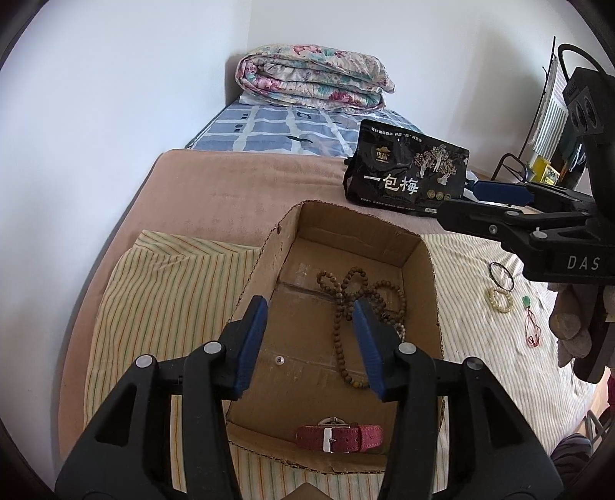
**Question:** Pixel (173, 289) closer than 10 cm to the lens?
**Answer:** No.

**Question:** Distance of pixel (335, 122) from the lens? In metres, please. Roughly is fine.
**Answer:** 0.85 m.

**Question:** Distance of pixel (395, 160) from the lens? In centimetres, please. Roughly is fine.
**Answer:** 38 cm.

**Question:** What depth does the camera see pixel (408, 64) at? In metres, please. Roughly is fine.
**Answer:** 1.17 m.

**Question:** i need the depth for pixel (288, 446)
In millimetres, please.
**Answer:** 141 mm.

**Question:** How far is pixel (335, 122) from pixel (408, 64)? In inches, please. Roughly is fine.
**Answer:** 39 in.

